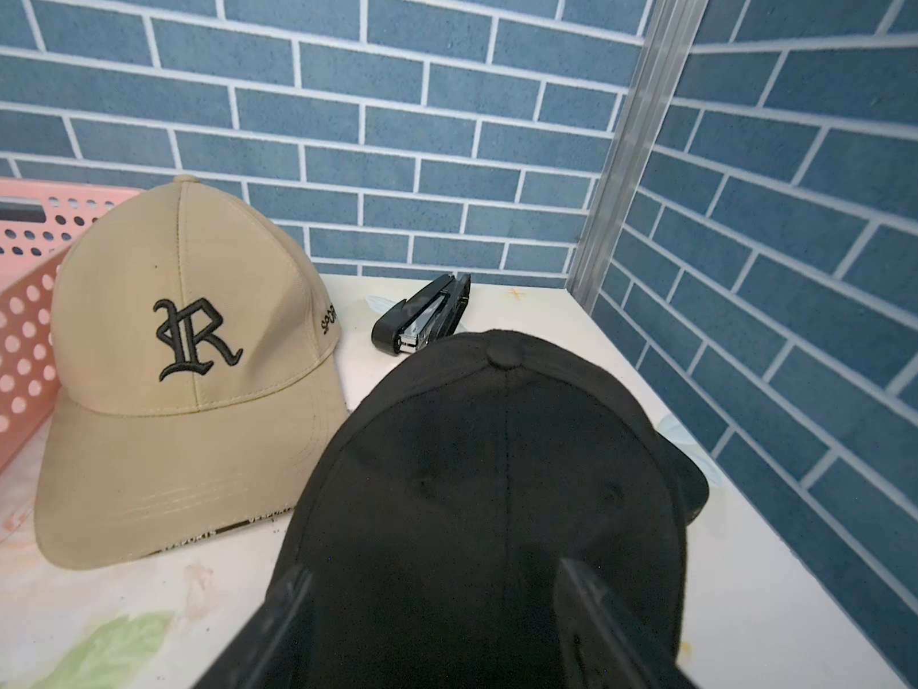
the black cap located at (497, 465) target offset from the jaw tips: 22 mm to the right / 2 mm up / 35 mm forward
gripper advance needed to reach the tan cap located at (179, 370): 141 mm
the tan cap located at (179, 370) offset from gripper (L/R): 150 mm to the left
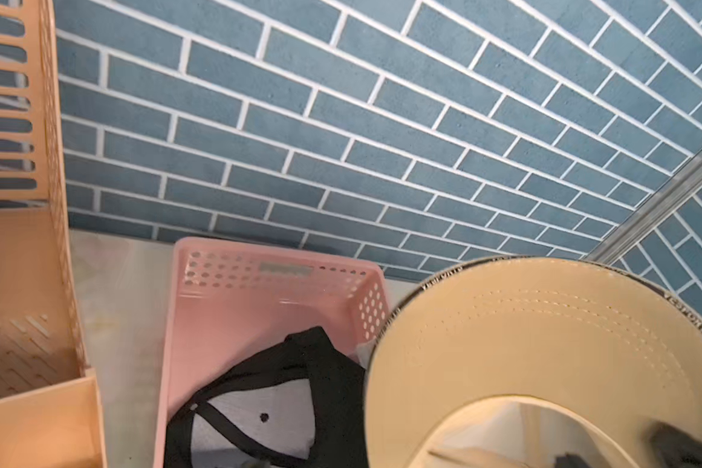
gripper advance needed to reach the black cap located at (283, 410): 243 mm
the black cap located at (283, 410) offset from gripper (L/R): 135 mm to the left
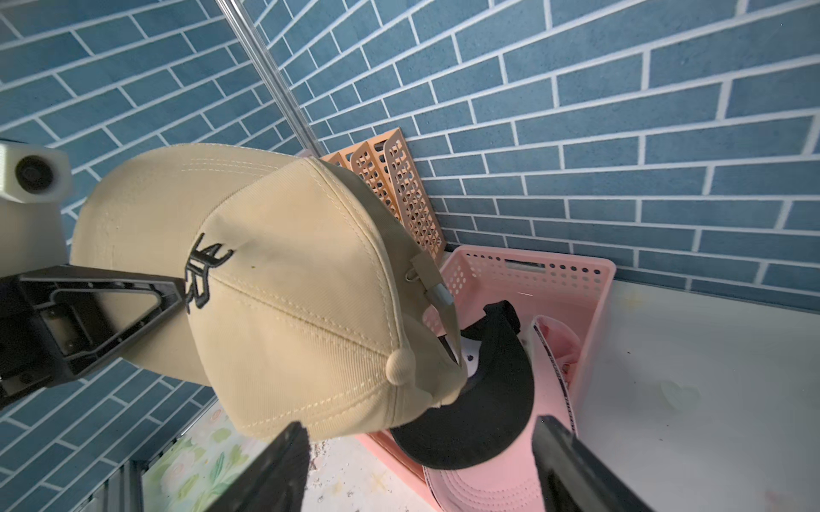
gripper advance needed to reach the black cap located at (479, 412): 153 mm
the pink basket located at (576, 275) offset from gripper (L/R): 242 mm to the right
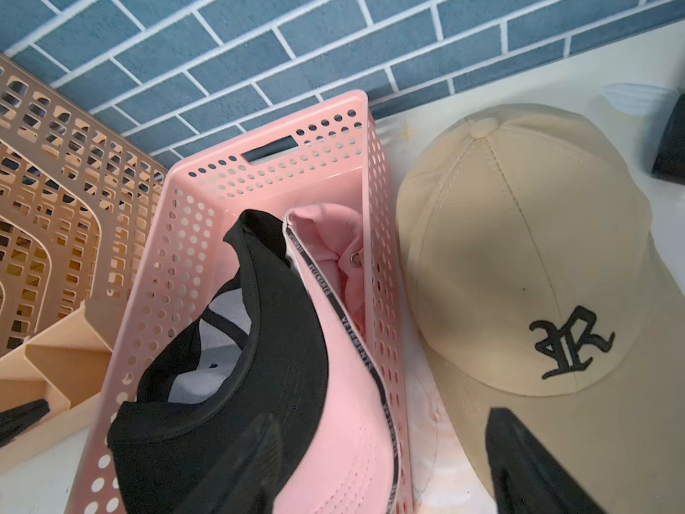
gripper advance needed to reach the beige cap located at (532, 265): 101 mm
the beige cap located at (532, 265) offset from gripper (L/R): 91 mm to the right
